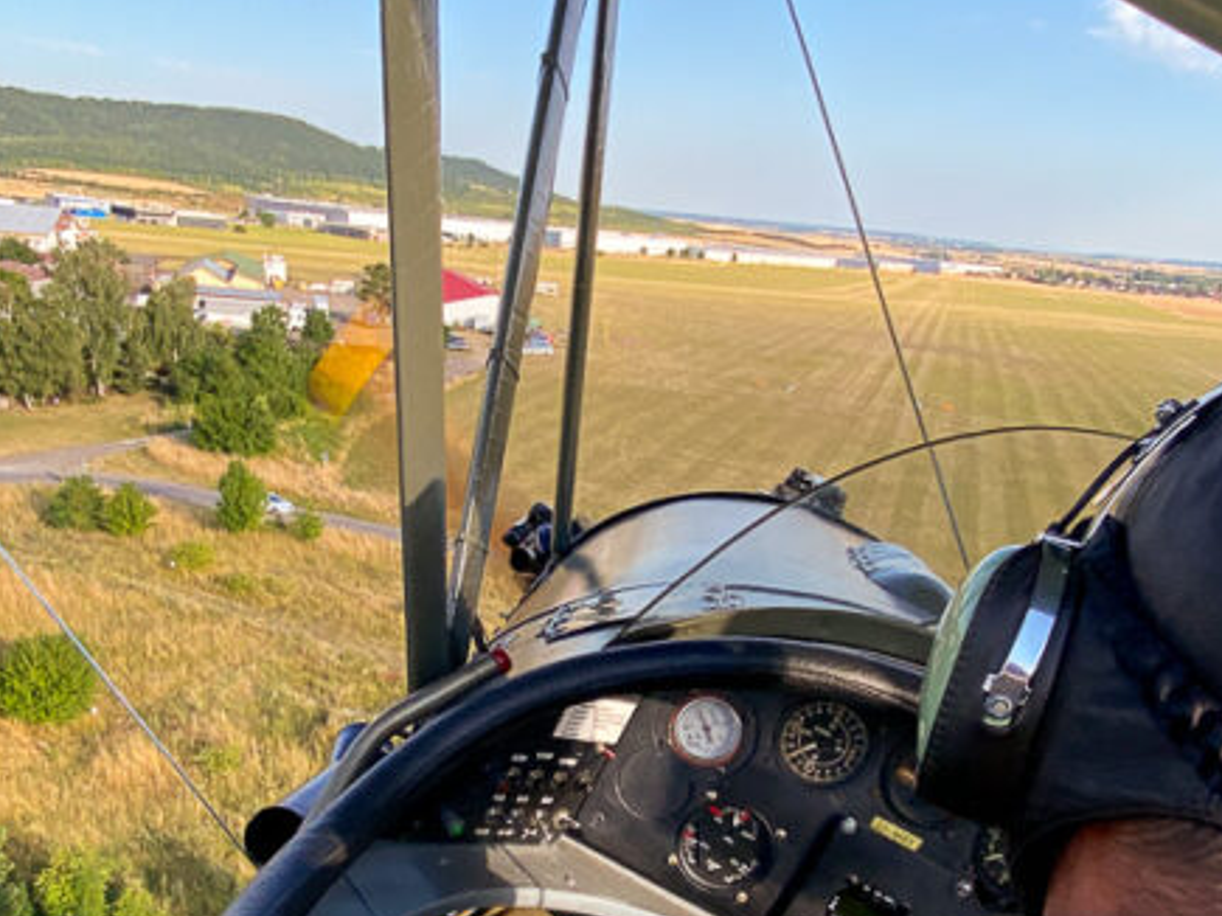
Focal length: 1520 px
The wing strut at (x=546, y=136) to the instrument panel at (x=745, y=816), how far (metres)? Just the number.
0.566

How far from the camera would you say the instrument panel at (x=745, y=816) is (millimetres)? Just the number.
1123

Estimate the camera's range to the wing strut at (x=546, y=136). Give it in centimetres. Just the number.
122.6

